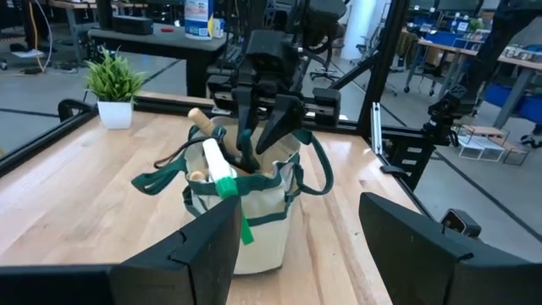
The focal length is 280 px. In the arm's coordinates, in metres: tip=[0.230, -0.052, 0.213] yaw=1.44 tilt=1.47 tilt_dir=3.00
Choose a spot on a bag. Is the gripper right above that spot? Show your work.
Bag: at (269, 189)
Going straight down, the gripper lands: below the picture
Error right in the picture ≈ -0.002 m
Error up in the picture ≈ 0.139 m
Picture right, in the arm's axes = (cos(yaw), sin(yaw)) = (cos(1.44), sin(1.44)) = (0.130, 0.991)
Picture up, in the arm's axes = (-sin(yaw), cos(yaw)) = (-0.991, 0.130)
Move = error right × picture right + error up × picture up = -0.002 × (0.130, 0.991) + 0.139 × (-0.991, 0.130) = (-0.138, 0.016) m
Goal = tip + move = (0.230, -0.052) + (-0.138, 0.016) = (0.092, -0.036) m
Length of the move = √((-0.138)² + 0.016²) = 0.139 m
Lined up (within 0.02 m)? 0.139 ≥ 0.02, so no
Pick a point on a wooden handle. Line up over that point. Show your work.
Wooden handle: at (198, 118)
Going straight down, the gripper lands: below the picture
Error right in the picture ≈ -0.097 m
Error up in the picture ≈ 0.236 m
Picture right, in the arm's axes = (cos(yaw), sin(yaw)) = (cos(1.44), sin(1.44)) = (0.130, 0.991)
Picture up, in the arm's axes = (-sin(yaw), cos(yaw)) = (-0.991, 0.130)
Move = error right × picture right + error up × picture up = -0.097 × (0.130, 0.991) + 0.236 × (-0.991, 0.130) = (-0.246, -0.065) m
Goal = tip + move = (0.230, -0.052) + (-0.246, -0.065) = (-0.016, -0.117) m
Length of the move = √((-0.246)² + (-0.065)²) = 0.254 m
Lined up before the move (within 0.02 m)? 0.254 ≥ 0.02, so no
